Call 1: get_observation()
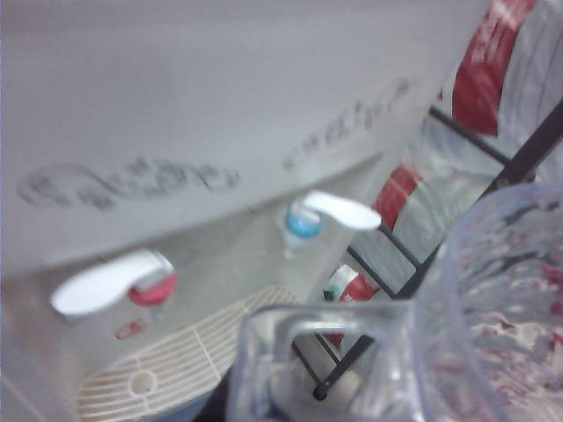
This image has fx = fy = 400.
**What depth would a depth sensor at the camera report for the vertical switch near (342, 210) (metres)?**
0.244

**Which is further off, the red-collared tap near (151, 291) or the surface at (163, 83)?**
red-collared tap near (151, 291)

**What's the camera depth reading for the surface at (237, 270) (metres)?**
0.367

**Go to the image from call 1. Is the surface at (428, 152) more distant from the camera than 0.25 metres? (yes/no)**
yes

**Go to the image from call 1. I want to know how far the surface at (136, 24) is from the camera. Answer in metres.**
0.113

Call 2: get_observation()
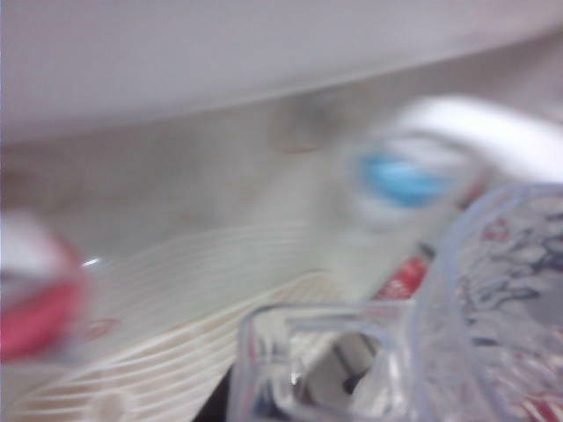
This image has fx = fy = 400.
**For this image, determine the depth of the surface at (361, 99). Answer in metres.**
0.149

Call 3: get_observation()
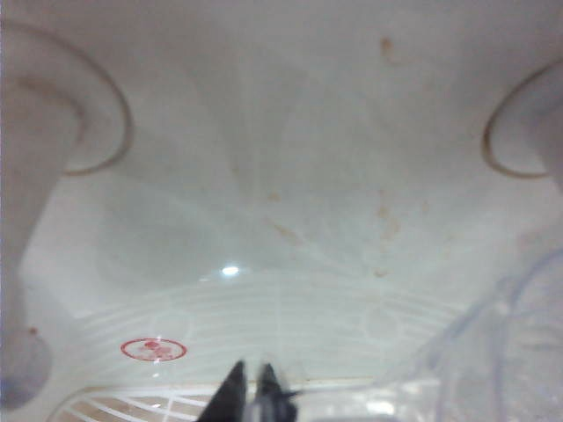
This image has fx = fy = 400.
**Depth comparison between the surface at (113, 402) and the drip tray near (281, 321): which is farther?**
surface at (113, 402)

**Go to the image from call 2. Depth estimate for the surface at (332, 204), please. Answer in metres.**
0.220

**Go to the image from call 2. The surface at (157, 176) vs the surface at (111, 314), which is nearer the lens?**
surface at (157, 176)

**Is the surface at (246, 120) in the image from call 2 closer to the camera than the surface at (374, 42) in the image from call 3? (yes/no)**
no

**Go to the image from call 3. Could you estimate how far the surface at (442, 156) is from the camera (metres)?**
0.088

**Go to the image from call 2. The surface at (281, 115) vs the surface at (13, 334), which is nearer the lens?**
surface at (13, 334)

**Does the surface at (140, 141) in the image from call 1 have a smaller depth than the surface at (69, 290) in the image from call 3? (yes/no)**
no

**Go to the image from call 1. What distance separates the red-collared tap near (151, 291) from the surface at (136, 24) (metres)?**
0.130

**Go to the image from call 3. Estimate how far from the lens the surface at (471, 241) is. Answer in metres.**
0.114

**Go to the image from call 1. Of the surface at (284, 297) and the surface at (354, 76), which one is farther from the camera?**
surface at (284, 297)

